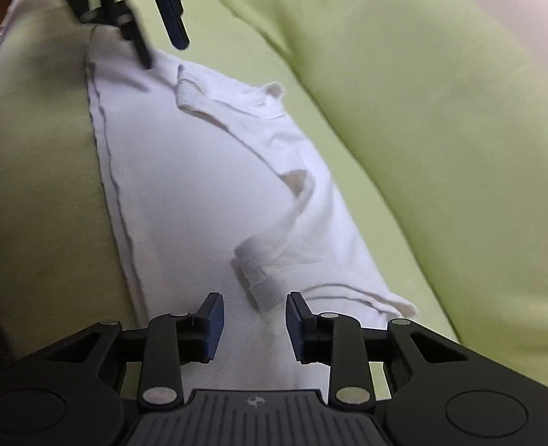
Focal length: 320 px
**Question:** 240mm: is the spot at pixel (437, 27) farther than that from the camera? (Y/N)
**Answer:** Y

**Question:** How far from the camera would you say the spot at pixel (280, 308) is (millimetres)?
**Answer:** 170

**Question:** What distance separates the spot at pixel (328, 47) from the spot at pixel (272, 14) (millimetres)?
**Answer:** 218

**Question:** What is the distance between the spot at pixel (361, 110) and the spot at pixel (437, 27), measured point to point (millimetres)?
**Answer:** 238

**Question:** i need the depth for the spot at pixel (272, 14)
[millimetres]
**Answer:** 730

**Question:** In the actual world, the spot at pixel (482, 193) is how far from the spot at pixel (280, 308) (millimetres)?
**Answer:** 464

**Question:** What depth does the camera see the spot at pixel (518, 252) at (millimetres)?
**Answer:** 426

